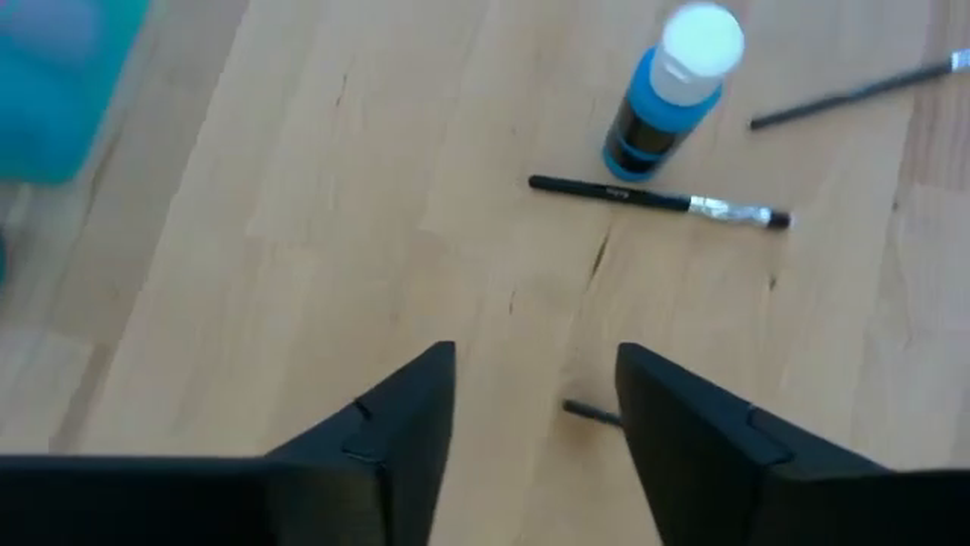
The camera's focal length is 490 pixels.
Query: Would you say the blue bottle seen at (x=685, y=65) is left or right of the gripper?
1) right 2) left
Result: 1
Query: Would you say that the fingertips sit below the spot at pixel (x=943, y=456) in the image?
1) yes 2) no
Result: 2
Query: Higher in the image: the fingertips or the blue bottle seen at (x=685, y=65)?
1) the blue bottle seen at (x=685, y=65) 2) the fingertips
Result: 1
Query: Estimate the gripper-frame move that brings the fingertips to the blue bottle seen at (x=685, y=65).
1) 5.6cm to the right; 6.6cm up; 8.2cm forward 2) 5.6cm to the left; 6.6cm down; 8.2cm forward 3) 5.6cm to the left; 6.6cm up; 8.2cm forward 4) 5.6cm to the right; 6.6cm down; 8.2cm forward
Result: 1
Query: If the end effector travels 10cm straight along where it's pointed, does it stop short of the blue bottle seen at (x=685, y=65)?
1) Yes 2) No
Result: 2
